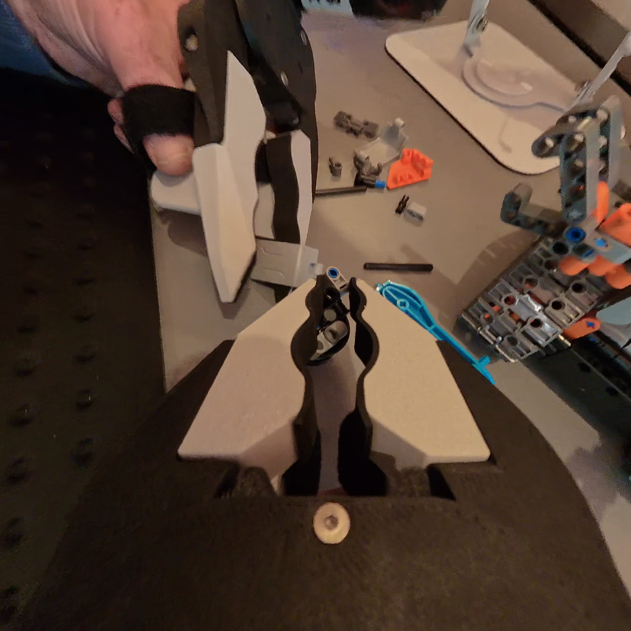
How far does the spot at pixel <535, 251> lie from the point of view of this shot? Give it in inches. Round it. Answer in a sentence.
From the lens, the spot at pixel <535, 251> is about 6 inches away.

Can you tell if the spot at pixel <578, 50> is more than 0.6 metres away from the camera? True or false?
false

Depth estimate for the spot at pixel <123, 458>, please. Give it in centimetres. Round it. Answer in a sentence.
Relative to the camera, the spot at pixel <123, 458> sits at a depth of 7 centimetres.

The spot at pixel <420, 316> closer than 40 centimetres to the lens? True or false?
true

